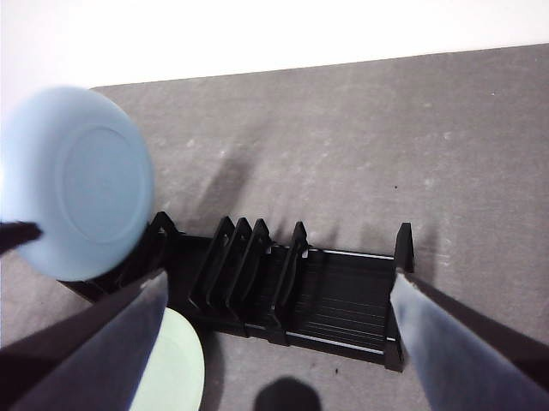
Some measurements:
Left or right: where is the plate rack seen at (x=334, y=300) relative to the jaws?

right

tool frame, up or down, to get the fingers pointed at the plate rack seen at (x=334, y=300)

down

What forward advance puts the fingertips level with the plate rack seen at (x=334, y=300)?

24 centimeters

